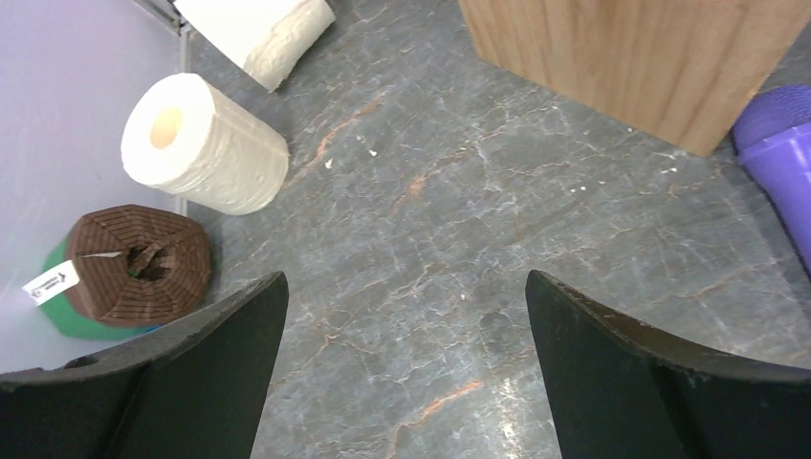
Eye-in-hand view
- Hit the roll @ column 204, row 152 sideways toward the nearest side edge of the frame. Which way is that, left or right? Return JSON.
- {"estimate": "left"}
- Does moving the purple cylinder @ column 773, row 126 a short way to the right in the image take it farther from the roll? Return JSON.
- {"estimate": "yes"}
